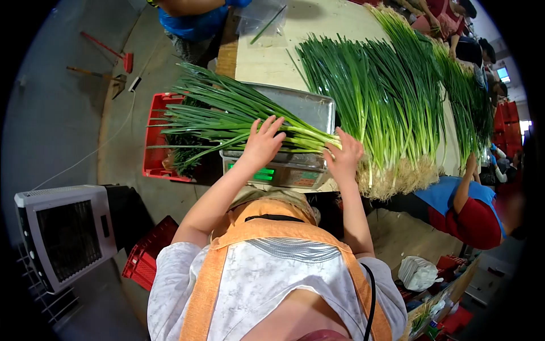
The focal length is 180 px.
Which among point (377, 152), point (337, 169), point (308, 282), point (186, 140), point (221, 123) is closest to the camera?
point (308, 282)

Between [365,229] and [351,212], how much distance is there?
2.55 inches

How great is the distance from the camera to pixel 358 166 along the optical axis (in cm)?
62.2

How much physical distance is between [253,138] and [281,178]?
0.688 ft

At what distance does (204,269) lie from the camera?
0.193m

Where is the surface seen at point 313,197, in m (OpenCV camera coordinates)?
(0.380, 0.239, 1.427)

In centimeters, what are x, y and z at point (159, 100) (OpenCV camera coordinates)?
(-83.5, -52.5, 108.5)

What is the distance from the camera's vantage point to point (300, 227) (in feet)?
0.891

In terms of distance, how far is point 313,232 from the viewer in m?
0.261

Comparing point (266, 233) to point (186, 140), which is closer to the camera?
point (266, 233)

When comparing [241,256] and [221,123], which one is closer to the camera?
[241,256]

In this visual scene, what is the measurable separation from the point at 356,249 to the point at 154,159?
1400mm

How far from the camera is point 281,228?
10.25 inches

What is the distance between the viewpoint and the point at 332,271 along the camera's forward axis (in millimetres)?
207

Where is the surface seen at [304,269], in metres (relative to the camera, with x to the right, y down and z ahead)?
(0.051, 0.141, 0.216)

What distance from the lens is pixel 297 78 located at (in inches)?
25.63

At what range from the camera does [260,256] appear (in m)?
0.216

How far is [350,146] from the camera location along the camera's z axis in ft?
1.361

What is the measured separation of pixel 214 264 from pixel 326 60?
0.783 meters

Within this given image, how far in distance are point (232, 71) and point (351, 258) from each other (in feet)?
2.414

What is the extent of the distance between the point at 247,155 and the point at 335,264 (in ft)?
0.991

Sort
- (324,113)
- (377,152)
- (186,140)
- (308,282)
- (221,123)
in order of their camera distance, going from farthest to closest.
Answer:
(186,140), (377,152), (324,113), (221,123), (308,282)

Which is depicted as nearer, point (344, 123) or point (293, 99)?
point (293, 99)
